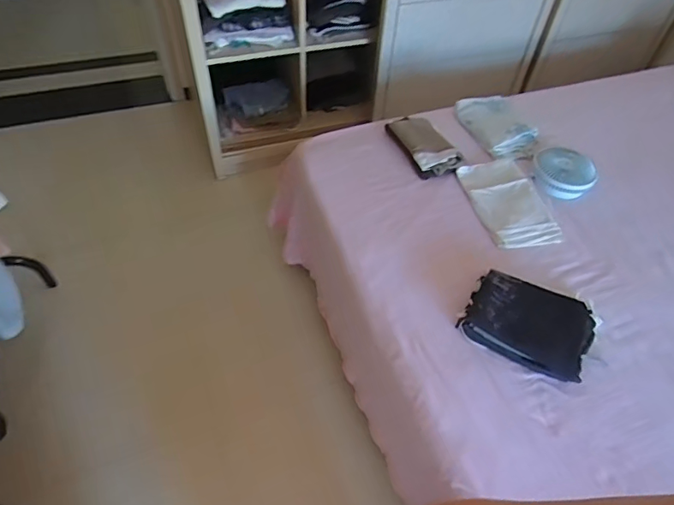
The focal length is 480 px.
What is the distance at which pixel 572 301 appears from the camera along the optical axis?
107.1 centimetres

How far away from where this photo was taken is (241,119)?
1.956 meters

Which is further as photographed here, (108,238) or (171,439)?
(108,238)

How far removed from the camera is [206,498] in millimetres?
1468

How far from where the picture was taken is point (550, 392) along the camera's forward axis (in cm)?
99.9

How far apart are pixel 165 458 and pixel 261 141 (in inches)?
48.12

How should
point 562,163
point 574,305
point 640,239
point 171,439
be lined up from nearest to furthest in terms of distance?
point 574,305, point 640,239, point 562,163, point 171,439

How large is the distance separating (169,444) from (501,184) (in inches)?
52.39

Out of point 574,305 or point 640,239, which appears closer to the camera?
point 574,305

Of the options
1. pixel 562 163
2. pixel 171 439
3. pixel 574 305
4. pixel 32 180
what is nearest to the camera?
pixel 574 305

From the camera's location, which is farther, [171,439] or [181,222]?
[181,222]

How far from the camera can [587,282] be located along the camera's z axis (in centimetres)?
115.8

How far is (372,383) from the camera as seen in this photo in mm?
1205

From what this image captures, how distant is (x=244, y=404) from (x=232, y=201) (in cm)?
83.9

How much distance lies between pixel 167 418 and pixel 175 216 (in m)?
0.816

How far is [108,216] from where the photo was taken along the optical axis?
77.33 inches

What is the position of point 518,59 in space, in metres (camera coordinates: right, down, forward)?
(0.777, -0.826, 2.034)

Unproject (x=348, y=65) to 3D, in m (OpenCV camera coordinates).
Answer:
(0.049, -0.737, 1.900)

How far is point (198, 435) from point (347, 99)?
1397mm

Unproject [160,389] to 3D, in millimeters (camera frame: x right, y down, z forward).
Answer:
(-635, 493, 1767)

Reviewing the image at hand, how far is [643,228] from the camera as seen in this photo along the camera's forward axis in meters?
1.255

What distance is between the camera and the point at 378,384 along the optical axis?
1.165 metres

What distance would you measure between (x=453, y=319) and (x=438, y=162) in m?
0.486
